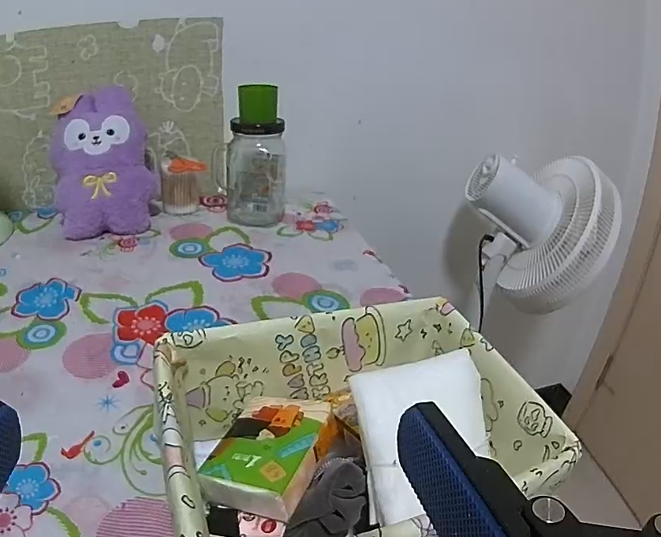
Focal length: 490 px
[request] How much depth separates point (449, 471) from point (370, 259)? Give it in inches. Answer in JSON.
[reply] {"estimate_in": 20.2}
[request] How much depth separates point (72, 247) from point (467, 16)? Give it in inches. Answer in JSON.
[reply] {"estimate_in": 8.4}
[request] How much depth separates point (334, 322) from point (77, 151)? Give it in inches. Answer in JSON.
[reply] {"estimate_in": 10.3}
